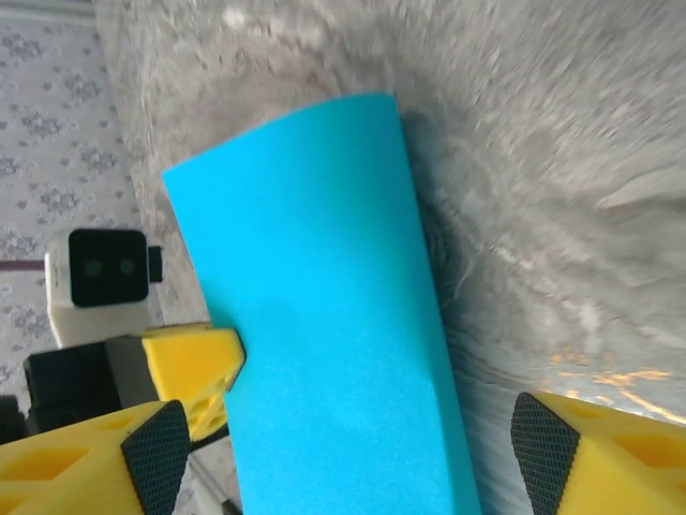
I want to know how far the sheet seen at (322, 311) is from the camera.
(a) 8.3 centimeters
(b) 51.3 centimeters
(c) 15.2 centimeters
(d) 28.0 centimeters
(c) 15.2 centimeters
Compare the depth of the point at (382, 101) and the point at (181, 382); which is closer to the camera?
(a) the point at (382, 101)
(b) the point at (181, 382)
(a) the point at (382, 101)
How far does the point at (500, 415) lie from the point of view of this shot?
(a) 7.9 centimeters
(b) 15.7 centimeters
(b) 15.7 centimeters
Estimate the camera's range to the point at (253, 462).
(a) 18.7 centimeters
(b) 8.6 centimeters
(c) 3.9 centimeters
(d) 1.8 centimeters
(a) 18.7 centimeters
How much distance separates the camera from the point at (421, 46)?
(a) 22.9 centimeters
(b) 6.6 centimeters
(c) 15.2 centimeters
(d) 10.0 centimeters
(c) 15.2 centimeters
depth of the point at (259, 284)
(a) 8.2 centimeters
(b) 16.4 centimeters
(b) 16.4 centimeters
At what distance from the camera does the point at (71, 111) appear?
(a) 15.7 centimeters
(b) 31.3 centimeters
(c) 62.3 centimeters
(c) 62.3 centimeters
